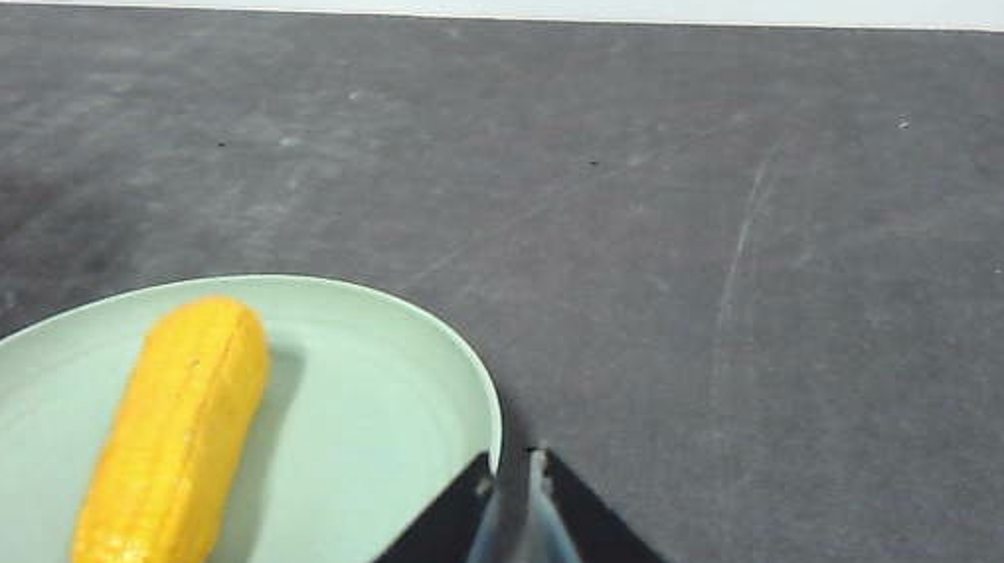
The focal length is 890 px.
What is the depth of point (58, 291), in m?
0.407
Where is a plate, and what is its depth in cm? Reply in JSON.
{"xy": [378, 407], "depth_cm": 32.6}
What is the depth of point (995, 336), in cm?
36.7
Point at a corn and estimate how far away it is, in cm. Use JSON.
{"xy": [151, 516], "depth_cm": 24.4}
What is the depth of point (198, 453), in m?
0.266
